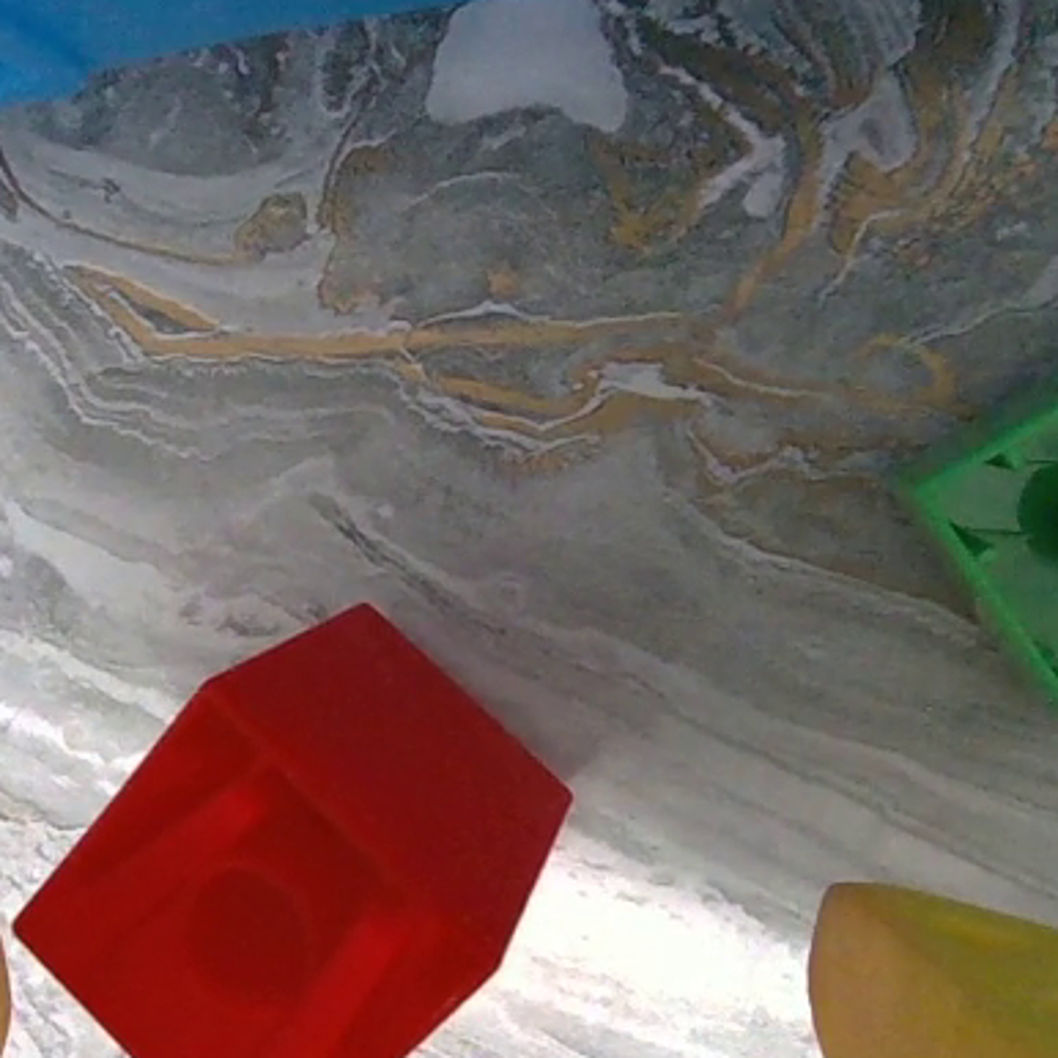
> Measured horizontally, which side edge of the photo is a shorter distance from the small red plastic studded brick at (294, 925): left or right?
Left
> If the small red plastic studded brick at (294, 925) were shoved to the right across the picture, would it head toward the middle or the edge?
The middle
